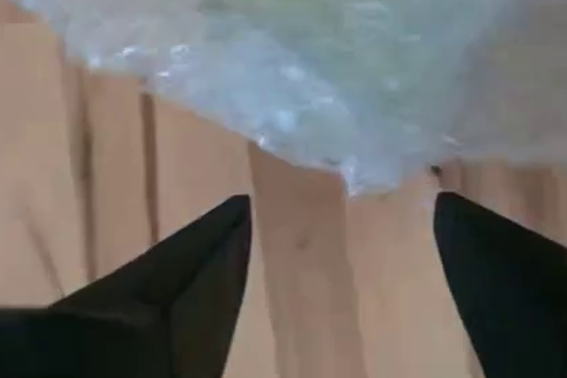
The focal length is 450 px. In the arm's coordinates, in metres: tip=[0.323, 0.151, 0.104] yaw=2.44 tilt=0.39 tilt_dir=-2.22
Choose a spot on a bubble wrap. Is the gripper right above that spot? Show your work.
Bubble wrap: pixel (400, 30)
Going straight down, the gripper lands at: (336, 183)
Offset right in the image ≈ 0.032 m
Offset up in the image ≈ 0.078 m
Image right, in the arm's axes = (cos(yaw), sin(yaw)) = (cos(2.44), sin(2.44)) = (-0.764, 0.645)
Image up, in the arm's axes = (-sin(yaw), cos(yaw)) = (-0.645, -0.764)
Move = offset right × image right + offset up × image up = 0.032 × (-0.764, 0.645) + 0.078 × (-0.645, -0.764) = (-0.075, -0.039) m
Goal = tip + move = (0.323, 0.151) + (-0.075, -0.039) = (0.248, 0.112) m
Distance to move = √((-0.075)² + (-0.039)²) = 0.085 m
Lined up (within 0.02 m)? 0.085 ≥ 0.02, so no
